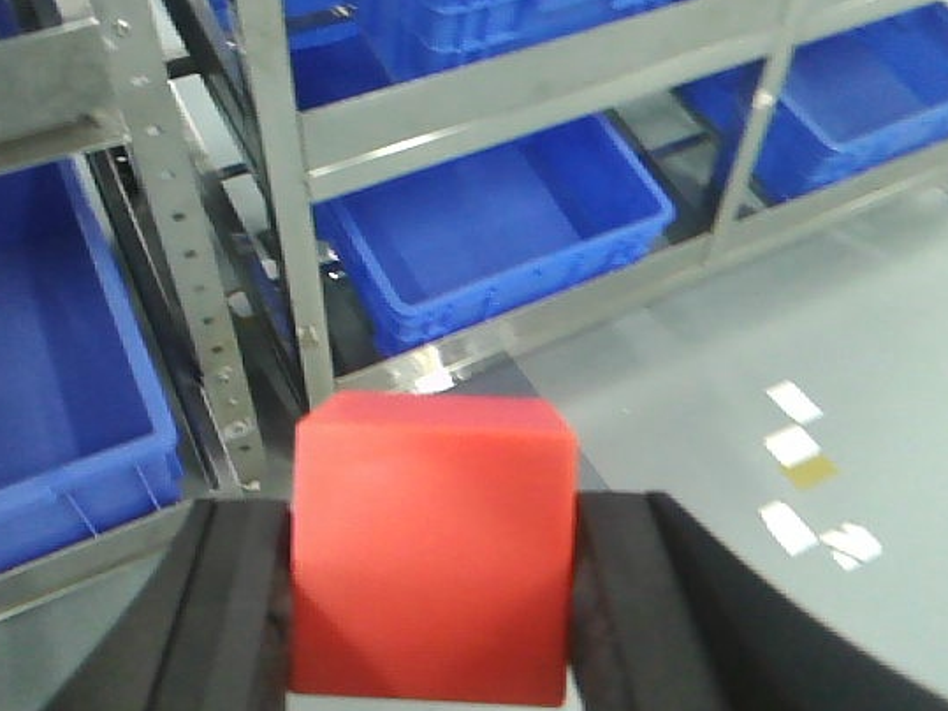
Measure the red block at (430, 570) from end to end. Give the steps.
Real size: about 3.8 cm
Opposite edges: (424, 697), (439, 397)
Size in pixels = sqrt((439 - 424)^2 + (697 - 397)^2) = 300 px
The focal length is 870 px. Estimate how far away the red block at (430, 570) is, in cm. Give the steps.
Distance from the camera = focal length * real size / size in pixels = 870 * 3.8 / 300 = 11.0 cm
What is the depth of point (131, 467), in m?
0.869
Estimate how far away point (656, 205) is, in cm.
119.5
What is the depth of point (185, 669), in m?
0.084
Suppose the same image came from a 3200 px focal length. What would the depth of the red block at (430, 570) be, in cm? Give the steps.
Distance from the camera = focal length * real size / size in pixels = 3200 * 3.8 / 300 = 40.5 cm
